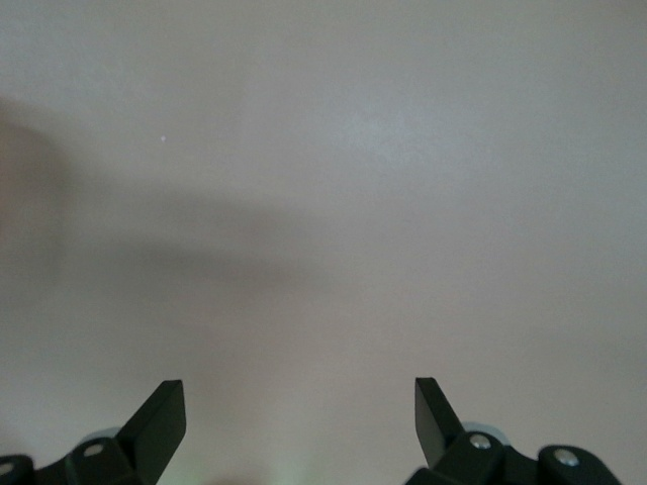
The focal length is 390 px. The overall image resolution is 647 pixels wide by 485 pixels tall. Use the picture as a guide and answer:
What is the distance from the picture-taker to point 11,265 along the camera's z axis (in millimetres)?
539

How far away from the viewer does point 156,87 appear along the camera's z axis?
49.5 centimetres

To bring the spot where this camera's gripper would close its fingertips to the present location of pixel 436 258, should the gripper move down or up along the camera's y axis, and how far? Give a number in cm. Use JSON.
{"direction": "up", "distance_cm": 4.0}

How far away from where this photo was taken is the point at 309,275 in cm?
54.9

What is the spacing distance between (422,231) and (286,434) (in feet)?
1.220

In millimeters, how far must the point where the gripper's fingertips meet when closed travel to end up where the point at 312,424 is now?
486

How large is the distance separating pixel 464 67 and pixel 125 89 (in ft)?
1.420

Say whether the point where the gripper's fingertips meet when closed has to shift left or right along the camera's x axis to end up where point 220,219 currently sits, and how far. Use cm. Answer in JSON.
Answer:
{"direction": "left", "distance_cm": 13.2}

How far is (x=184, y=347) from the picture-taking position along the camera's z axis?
22.36 inches

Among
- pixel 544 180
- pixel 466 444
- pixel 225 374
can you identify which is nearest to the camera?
pixel 466 444

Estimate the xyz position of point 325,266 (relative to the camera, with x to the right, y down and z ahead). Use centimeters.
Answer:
(-0.1, 3.1, 54.6)

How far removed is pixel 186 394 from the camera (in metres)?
0.584

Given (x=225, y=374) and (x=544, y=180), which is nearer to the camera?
(x=544, y=180)

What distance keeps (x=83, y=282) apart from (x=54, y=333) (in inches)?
3.68

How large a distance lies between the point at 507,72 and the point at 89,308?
65.3cm

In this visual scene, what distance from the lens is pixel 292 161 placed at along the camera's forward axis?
0.517 metres

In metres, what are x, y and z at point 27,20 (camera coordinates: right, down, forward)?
(-0.365, -0.274, 0.476)

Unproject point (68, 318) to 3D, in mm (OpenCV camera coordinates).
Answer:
(-370, 107, 556)

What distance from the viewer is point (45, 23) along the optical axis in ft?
1.566

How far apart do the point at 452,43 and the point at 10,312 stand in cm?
70.6

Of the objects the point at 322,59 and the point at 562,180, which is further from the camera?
the point at 562,180

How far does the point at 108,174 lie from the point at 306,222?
0.888 ft

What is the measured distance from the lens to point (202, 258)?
1.775ft

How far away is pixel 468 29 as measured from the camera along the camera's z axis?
0.486m

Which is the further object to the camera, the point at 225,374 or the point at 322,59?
the point at 225,374

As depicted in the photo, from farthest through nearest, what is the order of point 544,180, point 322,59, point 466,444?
point 544,180, point 322,59, point 466,444

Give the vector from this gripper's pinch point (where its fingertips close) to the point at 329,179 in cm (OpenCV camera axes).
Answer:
(1.5, -14.6, 35.8)
